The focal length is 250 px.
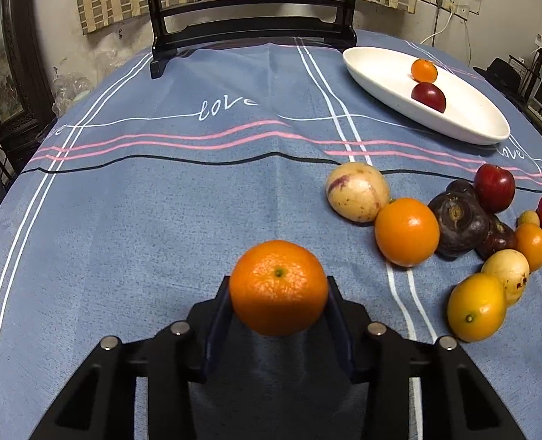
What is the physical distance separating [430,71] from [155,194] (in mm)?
397

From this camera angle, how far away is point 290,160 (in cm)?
17.2

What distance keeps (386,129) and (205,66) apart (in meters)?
0.27

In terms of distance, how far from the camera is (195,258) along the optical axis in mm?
134

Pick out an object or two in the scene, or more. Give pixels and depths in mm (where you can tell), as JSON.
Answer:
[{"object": "blue-clothed counter", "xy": [157, 213], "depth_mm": 151}, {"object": "plate", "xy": [474, 125]}, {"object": "melon-like fruit", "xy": [357, 193], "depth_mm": 135}]

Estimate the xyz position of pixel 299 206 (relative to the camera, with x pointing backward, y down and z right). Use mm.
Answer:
(-154, -8, 18)

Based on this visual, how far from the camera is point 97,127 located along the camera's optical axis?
21.9 cm

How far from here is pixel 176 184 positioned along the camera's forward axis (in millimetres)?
167

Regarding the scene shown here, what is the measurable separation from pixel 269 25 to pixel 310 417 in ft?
1.67

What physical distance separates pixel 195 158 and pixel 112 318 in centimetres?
13.0

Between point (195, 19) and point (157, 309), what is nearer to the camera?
point (157, 309)

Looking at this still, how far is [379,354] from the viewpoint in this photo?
6.4 cm

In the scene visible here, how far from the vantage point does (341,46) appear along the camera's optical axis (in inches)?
14.91

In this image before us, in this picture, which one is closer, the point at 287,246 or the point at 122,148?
the point at 287,246

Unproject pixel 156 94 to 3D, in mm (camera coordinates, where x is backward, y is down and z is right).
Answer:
(-261, -159, -147)

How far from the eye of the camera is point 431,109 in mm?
178

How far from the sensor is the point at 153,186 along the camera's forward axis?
0.17 m
